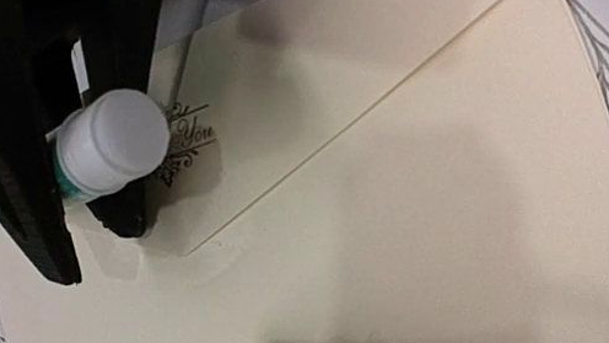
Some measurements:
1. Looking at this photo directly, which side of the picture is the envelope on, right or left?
Right
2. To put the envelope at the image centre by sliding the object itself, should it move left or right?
Left
